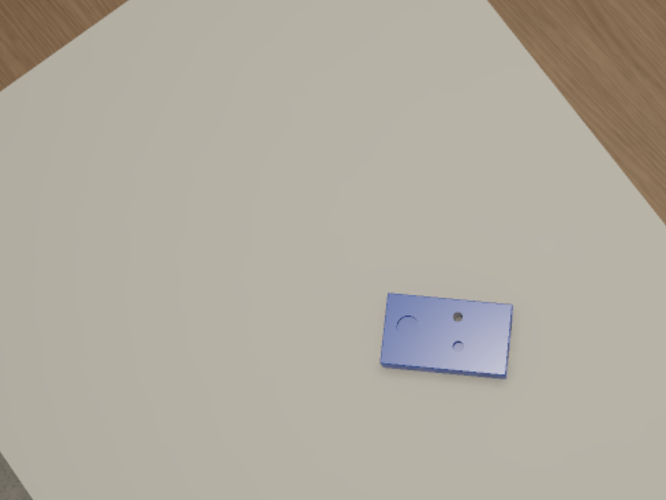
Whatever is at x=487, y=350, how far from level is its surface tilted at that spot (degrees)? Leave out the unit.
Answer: 0
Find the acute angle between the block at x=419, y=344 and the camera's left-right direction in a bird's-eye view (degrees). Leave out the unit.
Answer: 7
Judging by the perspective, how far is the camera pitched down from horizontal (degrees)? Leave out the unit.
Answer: 77
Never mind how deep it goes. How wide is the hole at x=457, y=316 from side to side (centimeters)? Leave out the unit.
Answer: 0.6
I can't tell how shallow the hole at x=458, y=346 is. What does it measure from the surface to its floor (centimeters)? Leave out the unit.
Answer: 0.8
